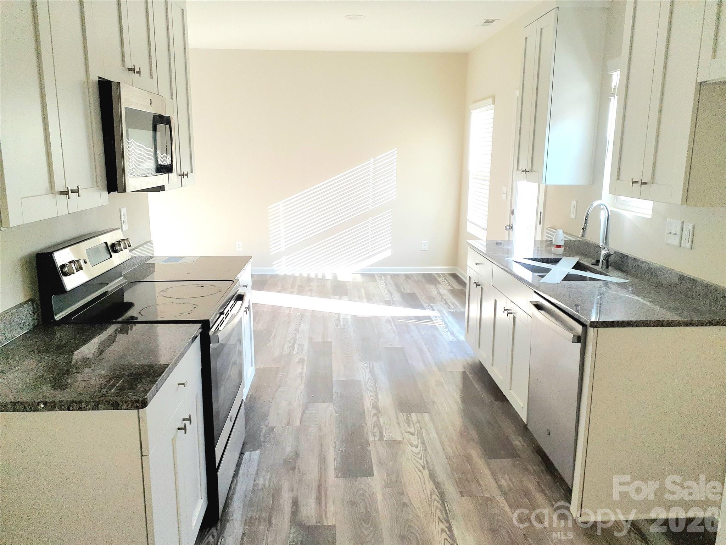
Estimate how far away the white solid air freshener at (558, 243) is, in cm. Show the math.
Edges: (558, 229), (558, 254)
True size ≈ 17.3 cm
Size in pixels = 254 − 229 = 25 px
Focal length ≈ 570 px
Depth = focal length × true size ÷ size in pixels = 570 × 17.3 ÷ 25 = 394.4 cm
